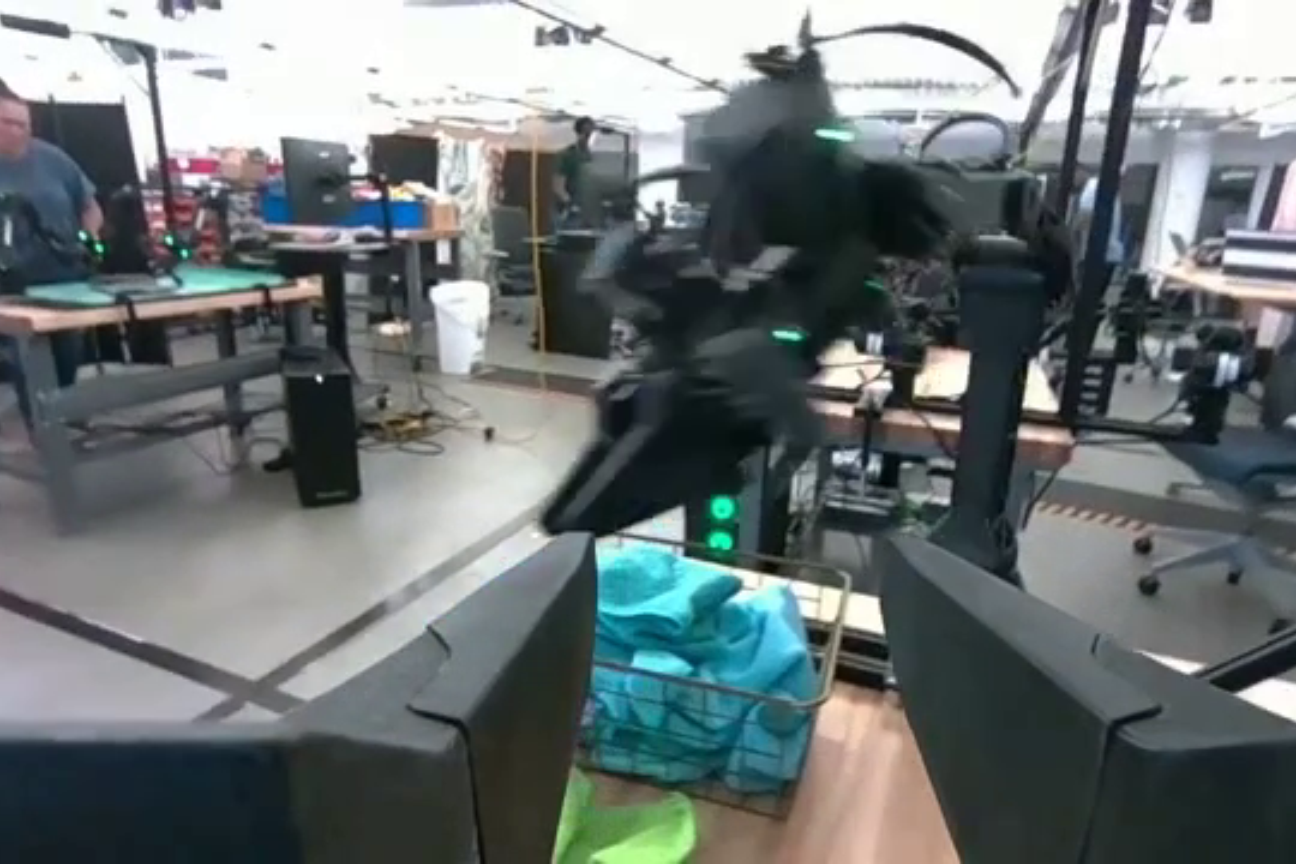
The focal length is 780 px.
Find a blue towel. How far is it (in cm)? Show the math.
Pixel: (675, 733)
Edge pixels: (695, 779), (714, 566)
Span in the image = √((714 - 695)² + (779 - 566)²) = 214 px
True span ≈ 16.4 cm
Depth = focal length · true span / span in the image = 780 · 16.4 / 214 = 59.8 cm
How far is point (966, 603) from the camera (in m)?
0.082
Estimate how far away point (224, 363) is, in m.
3.528
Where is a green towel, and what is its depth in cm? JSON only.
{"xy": [627, 829], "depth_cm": 55.1}
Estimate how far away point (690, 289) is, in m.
0.355
